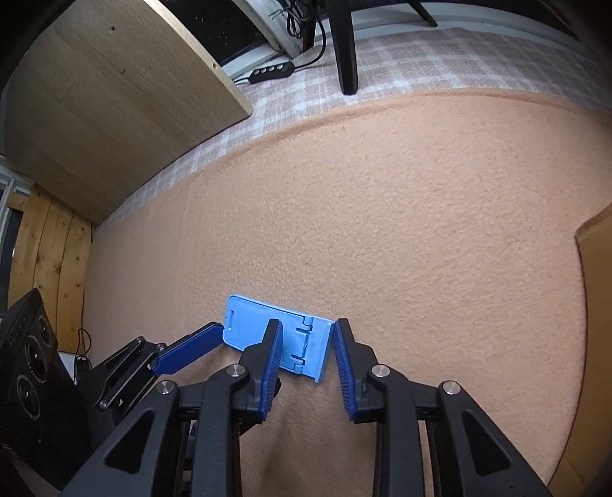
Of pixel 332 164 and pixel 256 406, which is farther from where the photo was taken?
pixel 332 164

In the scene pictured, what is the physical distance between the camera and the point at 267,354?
0.290ft

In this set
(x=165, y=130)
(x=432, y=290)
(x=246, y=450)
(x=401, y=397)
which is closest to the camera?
(x=401, y=397)

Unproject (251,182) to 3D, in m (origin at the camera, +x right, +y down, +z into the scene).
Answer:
(-0.048, -0.068, 0.188)

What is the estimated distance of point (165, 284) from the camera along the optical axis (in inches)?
8.58

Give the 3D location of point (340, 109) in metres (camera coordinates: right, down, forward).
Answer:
(0.026, -0.126, 0.165)

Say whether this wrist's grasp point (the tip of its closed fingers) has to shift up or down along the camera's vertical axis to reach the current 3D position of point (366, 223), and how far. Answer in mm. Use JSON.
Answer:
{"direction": "up", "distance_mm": 60}

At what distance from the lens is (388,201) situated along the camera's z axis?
5.28 inches

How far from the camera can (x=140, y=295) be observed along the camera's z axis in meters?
0.243

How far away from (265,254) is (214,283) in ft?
0.179

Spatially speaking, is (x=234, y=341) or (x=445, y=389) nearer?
(x=445, y=389)

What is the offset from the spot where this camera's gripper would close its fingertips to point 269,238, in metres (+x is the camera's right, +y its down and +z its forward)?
(-0.029, -0.053, 0.037)

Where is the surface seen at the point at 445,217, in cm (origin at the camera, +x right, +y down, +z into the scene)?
(7.8, -2.5, 11.7)

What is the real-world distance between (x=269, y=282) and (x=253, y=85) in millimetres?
256

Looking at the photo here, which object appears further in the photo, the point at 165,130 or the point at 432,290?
the point at 165,130

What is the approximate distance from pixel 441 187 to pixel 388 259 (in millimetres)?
56

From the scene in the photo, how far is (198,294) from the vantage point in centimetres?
18.9

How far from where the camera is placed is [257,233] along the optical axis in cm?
17.2

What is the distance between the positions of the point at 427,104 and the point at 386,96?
0.036 meters

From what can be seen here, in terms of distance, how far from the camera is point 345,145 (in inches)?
6.11

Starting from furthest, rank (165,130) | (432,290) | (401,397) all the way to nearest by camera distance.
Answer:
1. (165,130)
2. (432,290)
3. (401,397)

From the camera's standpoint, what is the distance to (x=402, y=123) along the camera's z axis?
0.139m

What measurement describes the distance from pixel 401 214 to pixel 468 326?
0.244 ft

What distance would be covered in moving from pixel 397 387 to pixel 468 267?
0.080 m

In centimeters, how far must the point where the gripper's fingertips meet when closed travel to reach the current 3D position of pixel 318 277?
3.1

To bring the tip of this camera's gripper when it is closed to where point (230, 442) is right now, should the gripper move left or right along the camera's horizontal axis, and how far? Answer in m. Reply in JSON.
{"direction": "left", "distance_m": 0.021}

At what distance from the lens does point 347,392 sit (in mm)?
74
